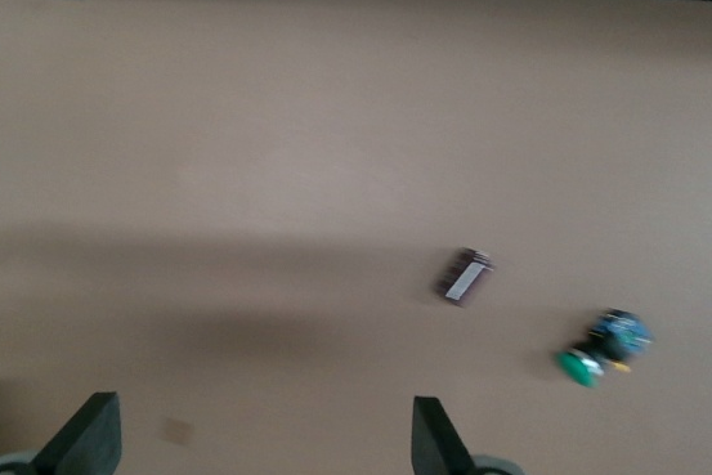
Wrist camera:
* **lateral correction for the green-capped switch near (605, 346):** right
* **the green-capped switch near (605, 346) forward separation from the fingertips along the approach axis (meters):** 0.294
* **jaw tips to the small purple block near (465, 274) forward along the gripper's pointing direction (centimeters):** 30.1
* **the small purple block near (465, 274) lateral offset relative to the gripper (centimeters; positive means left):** -16.6
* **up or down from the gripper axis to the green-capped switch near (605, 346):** down
